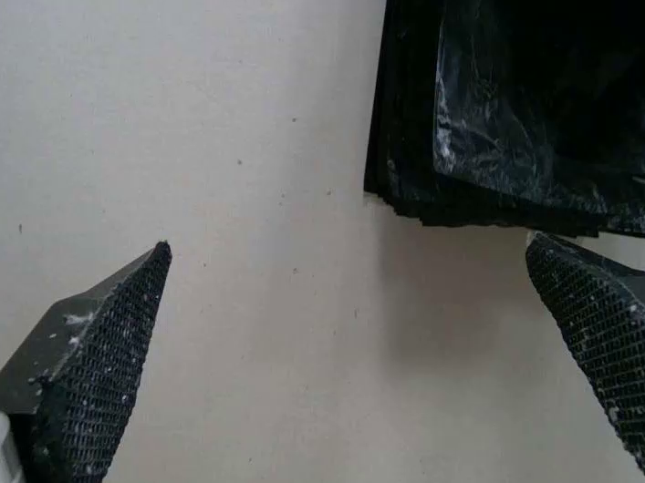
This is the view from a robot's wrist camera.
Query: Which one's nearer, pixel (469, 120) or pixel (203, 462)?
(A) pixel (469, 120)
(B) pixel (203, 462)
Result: A
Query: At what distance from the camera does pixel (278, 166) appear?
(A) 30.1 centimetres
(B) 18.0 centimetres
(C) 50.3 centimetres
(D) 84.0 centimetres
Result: C
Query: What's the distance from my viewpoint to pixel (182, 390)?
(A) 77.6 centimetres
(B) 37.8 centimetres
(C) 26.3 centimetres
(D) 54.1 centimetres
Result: D
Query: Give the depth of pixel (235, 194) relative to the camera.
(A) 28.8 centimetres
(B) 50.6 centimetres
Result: B
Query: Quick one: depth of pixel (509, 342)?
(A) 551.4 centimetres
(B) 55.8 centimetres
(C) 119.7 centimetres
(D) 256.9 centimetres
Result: B
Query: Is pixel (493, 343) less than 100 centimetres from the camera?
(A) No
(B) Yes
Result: B
